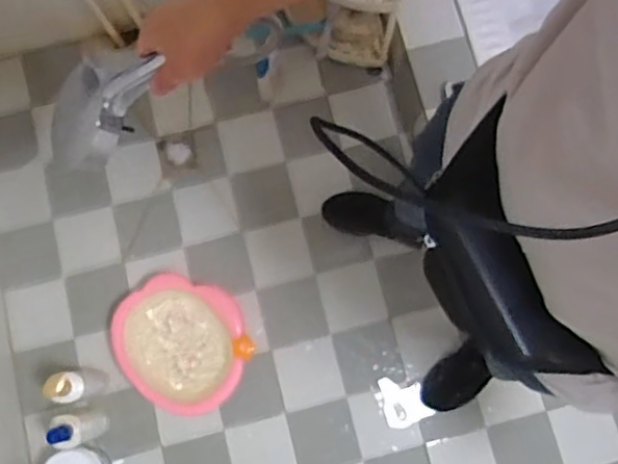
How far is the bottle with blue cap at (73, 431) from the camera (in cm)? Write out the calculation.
Opposite edges: (45, 434), (108, 428)
Real size ≈ 13.9 cm
Size in the image = √((108 − 45)² + (434 − 428)²) = 63 px
Focal length ≈ 620 px
Depth = focal length × real size / size in the image = 620 × 13.9 / 63 = 136.8 cm
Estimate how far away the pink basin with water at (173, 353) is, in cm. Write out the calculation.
Opposite edges: (111, 343), (253, 343)
Real size ≈ 34.8 cm
Size in the image = 253 − 111 = 142 px
Depth = focal length × real size / size in the image = 620 × 34.8 / 142 = 151.9 cm
